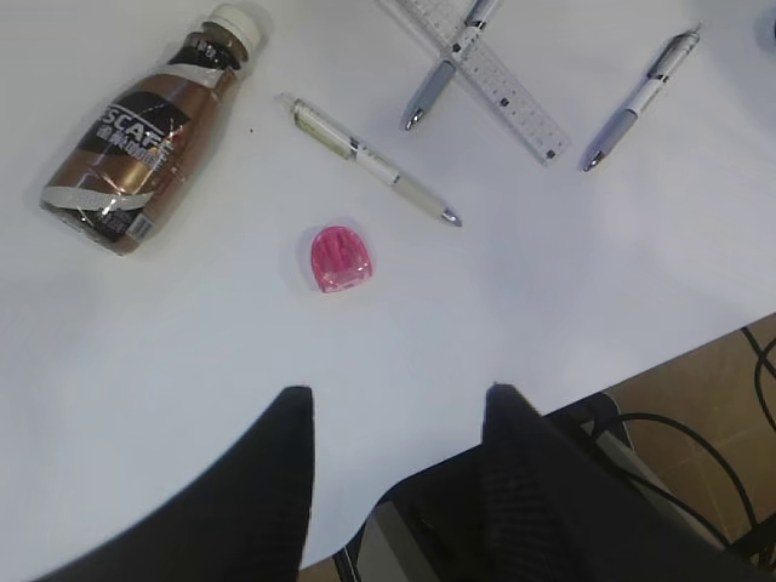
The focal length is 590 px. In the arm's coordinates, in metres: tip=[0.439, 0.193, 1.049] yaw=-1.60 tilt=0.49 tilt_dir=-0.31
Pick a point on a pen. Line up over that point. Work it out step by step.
Pen: pixel (370, 161)
Going straight down, the gripper lands at: (331, 362)
Error right in the picture ≈ 0.023 m
Error up in the picture ≈ 0.134 m
Picture right, in the arm's axes = (cos(yaw), sin(yaw)) = (cos(-1.60), sin(-1.60)) = (-0.029, -1.000)
Picture up, in the arm's axes = (-sin(yaw), cos(yaw)) = (1.000, -0.029)
Move = error right · picture right + error up · picture up = 0.023 · (-0.029, -1.000) + 0.134 · (1.000, -0.029) = (0.133, -0.027) m
Target = tip + move = (0.439, 0.193) + (0.133, -0.027) = (0.572, 0.166) m
Length of the move = √(0.133² + (-0.027)²) = 0.136 m
Lined up before the move (within 0.02 m)? 0.136 ≥ 0.02, so no
